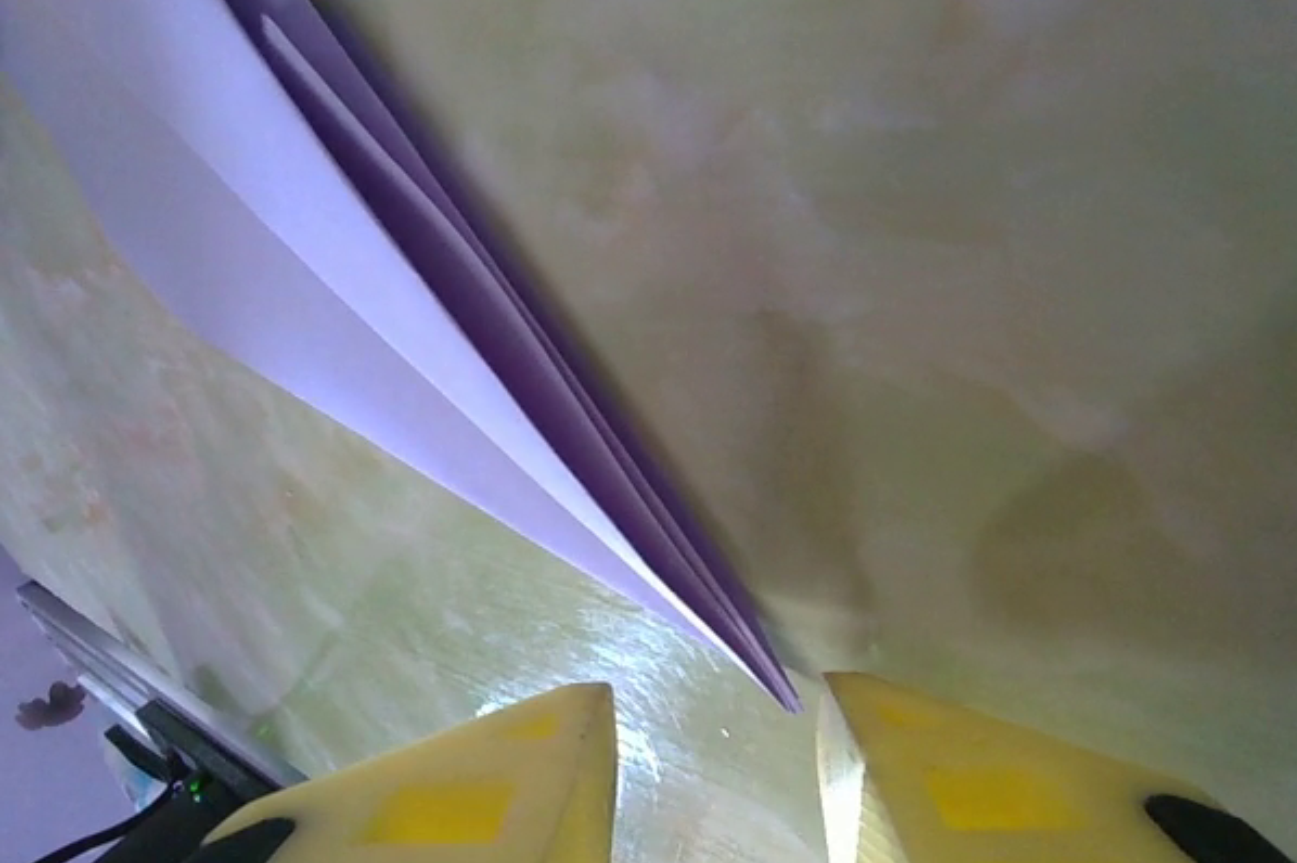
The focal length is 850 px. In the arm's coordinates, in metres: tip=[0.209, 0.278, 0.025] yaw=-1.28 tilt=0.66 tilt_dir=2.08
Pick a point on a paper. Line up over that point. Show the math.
Paper: pixel (200, 165)
Spot straight below the gripper: (775, 645)
Error right in the image ~ -0.101 m
Error up in the image ~ 0.043 m
Image right, in the arm's axes = (cos(yaw), sin(yaw)) = (cos(-1.28), sin(-1.28)) = (0.287, -0.958)
Image up, in the arm's axes = (-sin(yaw), cos(yaw)) = (0.958, 0.287)
Move = error right * image right + error up * image up = -0.101 * (0.287, -0.958) + 0.043 * (0.958, 0.287) = (0.012, 0.109) m
Target = tip + move = (0.209, 0.278) + (0.012, 0.109) = (0.221, 0.387) m
Length of the move = sqrt(0.012**2 + 0.109**2) = 0.110 m
Lined up before the move (within 0.02 m)? 0.110 >= 0.02, so no
